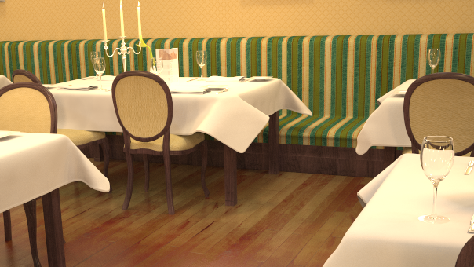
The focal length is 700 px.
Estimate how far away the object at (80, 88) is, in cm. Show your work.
Edge pixels: (57, 88), (98, 87)
Physical span ≈ 30.9 cm
Span in pixels = sqrt((98 - 57)^2 + (88 - 87)^2) = 41 px
Distance from the camera = focal length * physical span / span in pixels = 700 * 30.9 / 41 = 527.6 cm
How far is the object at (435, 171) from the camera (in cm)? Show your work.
Edge pixels: (437, 135), (435, 222)
Physical span ≈ 23.7 cm
Span in pixels = sqrt((437 - 435)^2 + (222 - 135)^2) = 87 px
Distance from the camera = focal length * physical span / span in pixels = 700 * 23.7 / 87 = 190.7 cm
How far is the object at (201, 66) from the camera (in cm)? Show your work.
Edge pixels: (202, 50), (202, 79)
Physical span ≈ 22.8 cm
Span in pixels = 79 - 50 = 29 px
Distance from the camera = focal length * physical span / span in pixels = 700 * 22.8 / 29 = 550.3 cm
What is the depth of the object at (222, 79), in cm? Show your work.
Edge pixels: (204, 79), (246, 79)
Physical span ≈ 32.5 cm
Span in pixels = 246 - 204 = 42 px
Distance from the camera = focal length * physical span / span in pixels = 700 * 32.5 / 42 = 541.7 cm
